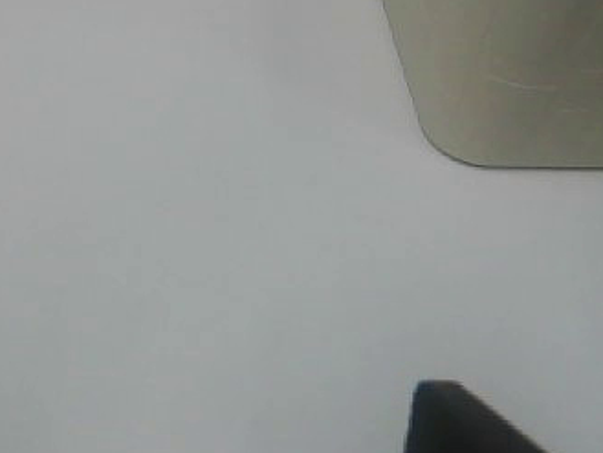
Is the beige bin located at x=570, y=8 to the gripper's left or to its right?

right

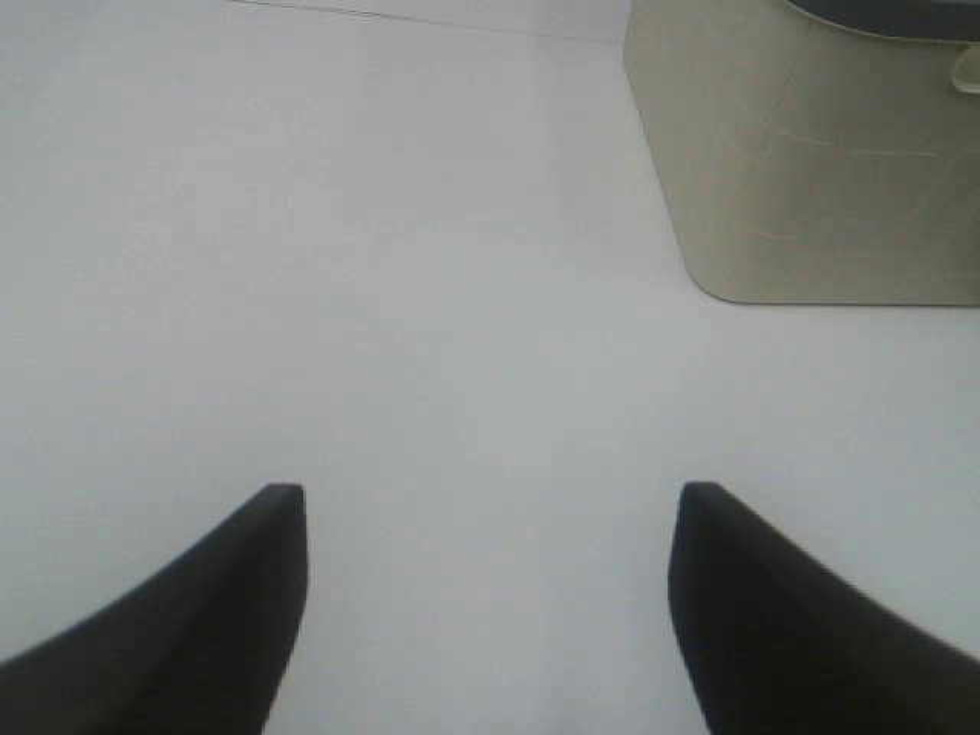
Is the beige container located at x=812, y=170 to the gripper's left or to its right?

right

